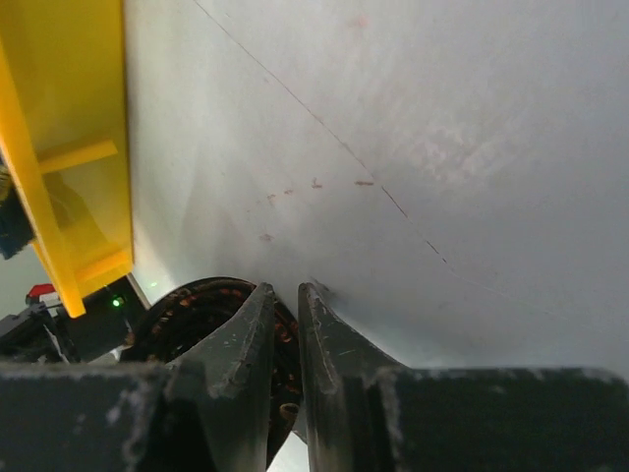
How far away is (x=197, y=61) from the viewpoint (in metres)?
0.147

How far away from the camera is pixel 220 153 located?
16.2 centimetres

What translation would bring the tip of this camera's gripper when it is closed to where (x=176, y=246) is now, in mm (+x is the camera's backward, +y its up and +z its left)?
(-101, 12, 73)

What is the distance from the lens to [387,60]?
9.0cm

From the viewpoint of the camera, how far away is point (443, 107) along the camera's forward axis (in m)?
0.086

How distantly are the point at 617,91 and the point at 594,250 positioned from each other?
27mm

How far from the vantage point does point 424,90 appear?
8.7 cm

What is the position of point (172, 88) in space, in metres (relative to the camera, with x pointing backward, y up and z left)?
(-0.169, 0.060, 0.058)

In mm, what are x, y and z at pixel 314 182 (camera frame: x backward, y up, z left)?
(-126, 16, 0)

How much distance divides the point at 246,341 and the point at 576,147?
73 millimetres

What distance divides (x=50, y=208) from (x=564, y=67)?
0.234m

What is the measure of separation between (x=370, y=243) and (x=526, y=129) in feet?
0.172

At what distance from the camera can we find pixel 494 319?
0.320ft

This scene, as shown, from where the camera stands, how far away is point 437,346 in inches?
4.55

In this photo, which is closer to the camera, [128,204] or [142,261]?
[128,204]

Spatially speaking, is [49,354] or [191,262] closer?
[191,262]

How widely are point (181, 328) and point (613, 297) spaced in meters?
0.135

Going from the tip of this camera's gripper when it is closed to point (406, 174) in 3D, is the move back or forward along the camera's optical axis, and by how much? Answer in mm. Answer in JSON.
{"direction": "back", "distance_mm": 49}

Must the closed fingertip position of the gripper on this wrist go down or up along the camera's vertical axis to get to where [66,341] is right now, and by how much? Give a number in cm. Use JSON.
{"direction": "down", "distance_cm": 8.0}

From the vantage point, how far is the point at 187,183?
0.198 m

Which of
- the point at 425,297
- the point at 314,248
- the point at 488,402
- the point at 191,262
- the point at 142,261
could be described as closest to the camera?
the point at 488,402

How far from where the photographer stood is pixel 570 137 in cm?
7.1

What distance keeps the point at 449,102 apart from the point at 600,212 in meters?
0.033

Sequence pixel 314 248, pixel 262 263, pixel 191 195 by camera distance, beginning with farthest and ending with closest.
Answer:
pixel 191 195 → pixel 262 263 → pixel 314 248

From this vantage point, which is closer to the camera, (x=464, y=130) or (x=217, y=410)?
(x=217, y=410)

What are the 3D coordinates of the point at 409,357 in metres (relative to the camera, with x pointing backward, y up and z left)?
(-0.126, -0.036, -0.028)

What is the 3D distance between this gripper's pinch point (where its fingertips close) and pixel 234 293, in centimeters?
2.8
